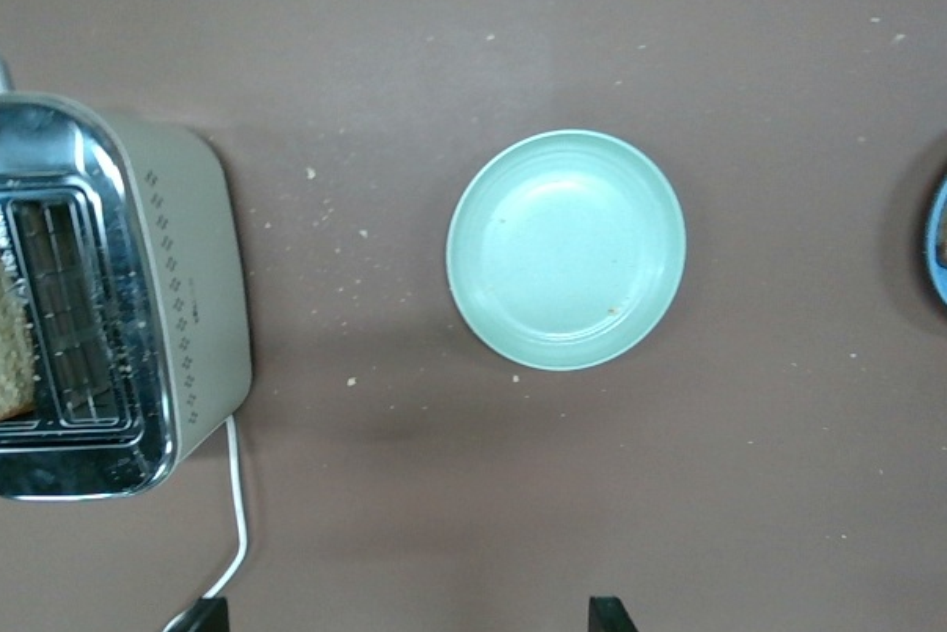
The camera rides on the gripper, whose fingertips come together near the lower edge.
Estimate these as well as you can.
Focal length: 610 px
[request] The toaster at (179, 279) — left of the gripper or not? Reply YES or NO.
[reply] YES.
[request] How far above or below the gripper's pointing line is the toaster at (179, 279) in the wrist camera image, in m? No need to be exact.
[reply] 0.11 up
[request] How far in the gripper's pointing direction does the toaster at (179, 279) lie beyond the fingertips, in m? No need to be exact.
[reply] 0.24
